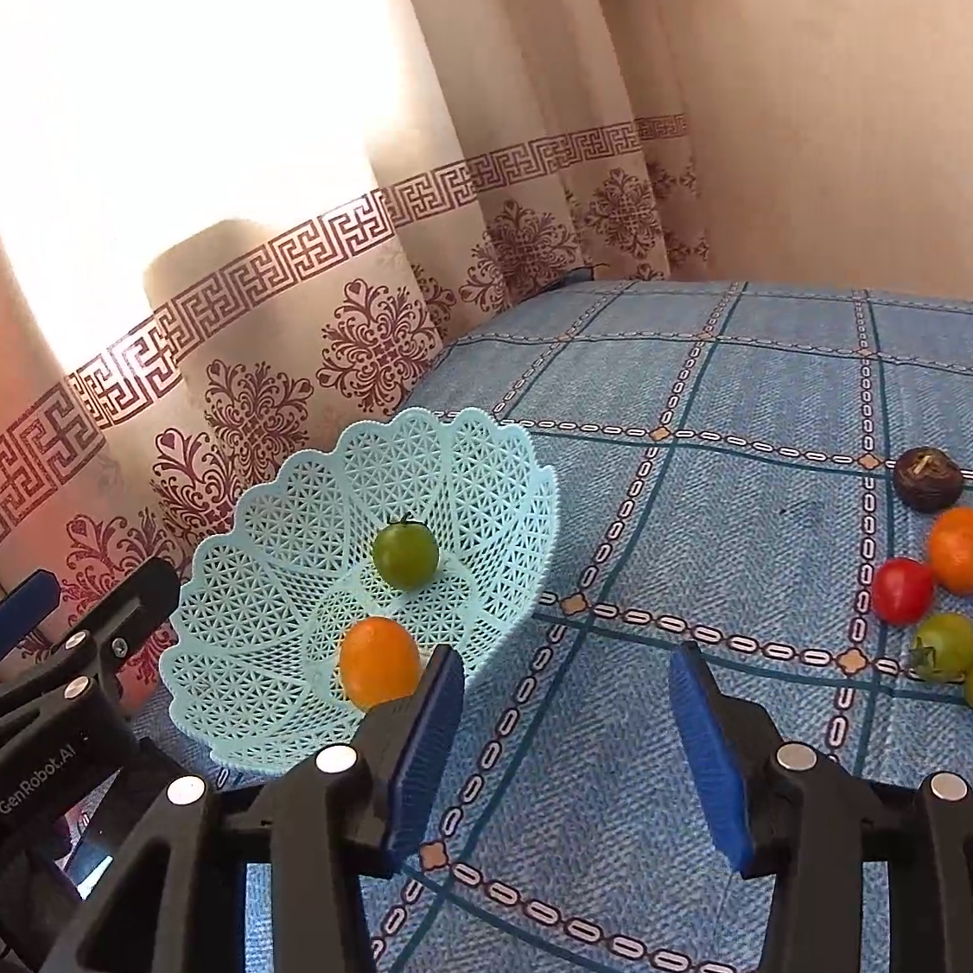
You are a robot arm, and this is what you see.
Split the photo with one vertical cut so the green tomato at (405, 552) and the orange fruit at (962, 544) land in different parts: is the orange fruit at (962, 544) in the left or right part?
right

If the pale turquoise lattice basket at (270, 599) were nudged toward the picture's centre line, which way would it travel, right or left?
right

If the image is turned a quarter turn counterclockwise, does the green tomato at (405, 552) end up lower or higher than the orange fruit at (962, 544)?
lower

